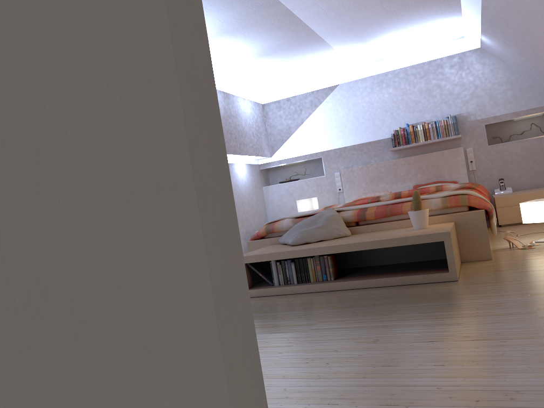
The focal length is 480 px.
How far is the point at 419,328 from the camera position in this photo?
208 cm

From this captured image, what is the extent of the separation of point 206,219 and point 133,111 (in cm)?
38

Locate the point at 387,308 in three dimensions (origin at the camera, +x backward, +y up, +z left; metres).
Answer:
(-2.52, -0.55, -0.61)

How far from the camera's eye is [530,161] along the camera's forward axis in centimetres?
593

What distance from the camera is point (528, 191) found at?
5529mm

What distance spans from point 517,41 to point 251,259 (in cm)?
365

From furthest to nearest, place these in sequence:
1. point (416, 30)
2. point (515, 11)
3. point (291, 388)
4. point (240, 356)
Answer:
point (416, 30) → point (515, 11) → point (291, 388) → point (240, 356)

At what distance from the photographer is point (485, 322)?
2018 millimetres

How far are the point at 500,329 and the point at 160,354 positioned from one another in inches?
52.5

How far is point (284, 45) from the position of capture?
531cm

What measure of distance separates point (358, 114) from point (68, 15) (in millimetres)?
5657

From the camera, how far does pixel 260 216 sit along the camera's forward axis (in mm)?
7159

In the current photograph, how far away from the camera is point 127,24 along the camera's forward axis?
1359 mm

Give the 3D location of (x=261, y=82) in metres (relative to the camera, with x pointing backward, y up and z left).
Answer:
(-6.72, 1.71, 0.15)

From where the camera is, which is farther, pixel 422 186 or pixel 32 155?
pixel 422 186

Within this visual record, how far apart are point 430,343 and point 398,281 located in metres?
1.18

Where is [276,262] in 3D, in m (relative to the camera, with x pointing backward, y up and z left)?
(-3.47, -0.42, -0.03)

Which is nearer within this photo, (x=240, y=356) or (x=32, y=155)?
(x=240, y=356)

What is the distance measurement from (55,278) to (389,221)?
280 cm

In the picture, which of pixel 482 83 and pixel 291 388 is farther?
pixel 482 83

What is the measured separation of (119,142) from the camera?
4.58 feet

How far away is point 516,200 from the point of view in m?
5.18

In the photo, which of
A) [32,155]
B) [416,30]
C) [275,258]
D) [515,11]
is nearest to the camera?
[32,155]
